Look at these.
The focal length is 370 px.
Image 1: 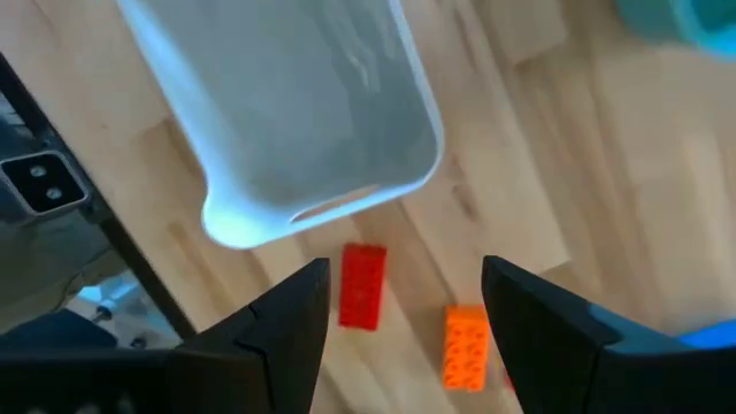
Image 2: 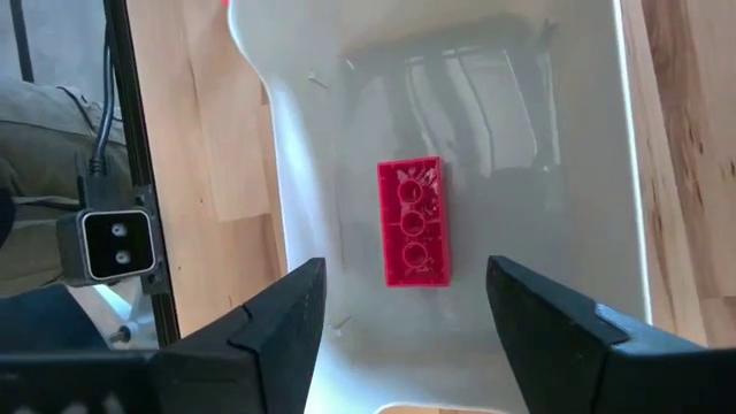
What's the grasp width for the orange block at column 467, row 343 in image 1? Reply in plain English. Probably around 33 millimetres.
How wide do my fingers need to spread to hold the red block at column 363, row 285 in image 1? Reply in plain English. Around 33 millimetres across.
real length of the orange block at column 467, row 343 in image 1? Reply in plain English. Best guess, 68 millimetres.
